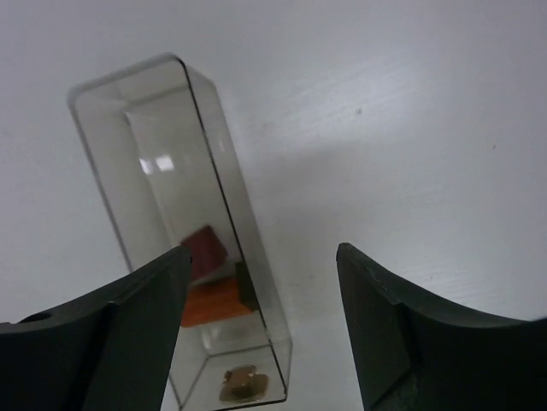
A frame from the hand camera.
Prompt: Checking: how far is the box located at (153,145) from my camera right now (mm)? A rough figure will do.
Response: Approx. 254 mm.

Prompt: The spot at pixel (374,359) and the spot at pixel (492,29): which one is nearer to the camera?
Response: The spot at pixel (374,359).

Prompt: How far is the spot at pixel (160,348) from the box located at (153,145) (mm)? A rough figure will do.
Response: Approx. 181 mm.

